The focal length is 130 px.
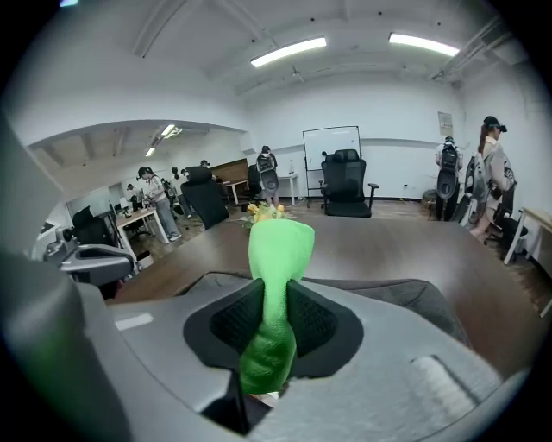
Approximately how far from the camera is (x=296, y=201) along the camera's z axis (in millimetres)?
3466

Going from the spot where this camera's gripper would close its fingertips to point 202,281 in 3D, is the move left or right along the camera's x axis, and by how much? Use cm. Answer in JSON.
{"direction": "left", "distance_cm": 14.3}

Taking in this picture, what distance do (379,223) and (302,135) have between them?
3112 mm

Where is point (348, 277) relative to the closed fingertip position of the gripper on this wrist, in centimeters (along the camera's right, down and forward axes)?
(16.5, 8.5, 14.9)

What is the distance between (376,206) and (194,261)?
10.240 feet

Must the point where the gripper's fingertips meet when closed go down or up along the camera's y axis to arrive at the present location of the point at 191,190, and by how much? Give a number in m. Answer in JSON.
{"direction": "up", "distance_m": 0.282}

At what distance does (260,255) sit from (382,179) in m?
3.501

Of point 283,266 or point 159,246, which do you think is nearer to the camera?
point 283,266

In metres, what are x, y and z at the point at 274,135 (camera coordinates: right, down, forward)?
(-0.070, -2.092, 3.069)

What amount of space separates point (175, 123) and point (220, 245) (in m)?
2.596

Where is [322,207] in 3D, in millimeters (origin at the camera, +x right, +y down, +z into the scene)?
(984, -181, 2780)

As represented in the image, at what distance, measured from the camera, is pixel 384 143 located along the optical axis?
215.0 cm

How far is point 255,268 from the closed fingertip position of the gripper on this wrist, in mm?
14

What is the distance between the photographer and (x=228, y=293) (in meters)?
0.072

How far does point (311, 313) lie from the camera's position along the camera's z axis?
72 millimetres

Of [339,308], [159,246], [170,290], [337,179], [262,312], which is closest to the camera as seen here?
[339,308]

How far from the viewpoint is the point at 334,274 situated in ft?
0.894

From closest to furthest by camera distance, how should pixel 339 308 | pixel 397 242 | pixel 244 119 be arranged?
pixel 339 308 < pixel 397 242 < pixel 244 119

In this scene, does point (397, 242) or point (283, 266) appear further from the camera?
point (397, 242)

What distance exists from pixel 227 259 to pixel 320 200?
3163 millimetres

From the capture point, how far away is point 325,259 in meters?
0.327

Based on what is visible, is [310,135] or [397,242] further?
[310,135]

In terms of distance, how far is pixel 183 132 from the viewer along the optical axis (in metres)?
3.497

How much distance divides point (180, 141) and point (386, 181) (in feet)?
24.009

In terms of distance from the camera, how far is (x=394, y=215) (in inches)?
76.25

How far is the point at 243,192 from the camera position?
3.764 m

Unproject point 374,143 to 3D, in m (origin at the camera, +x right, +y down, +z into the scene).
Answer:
(2.129, -1.577, 2.248)
